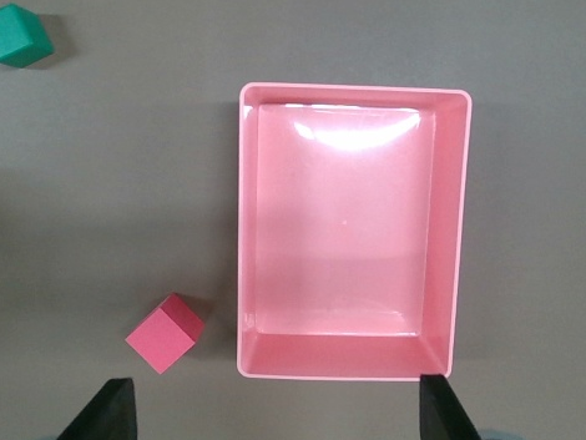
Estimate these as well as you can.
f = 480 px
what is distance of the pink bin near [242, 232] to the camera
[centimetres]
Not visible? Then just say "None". approximately 52.2 centimeters
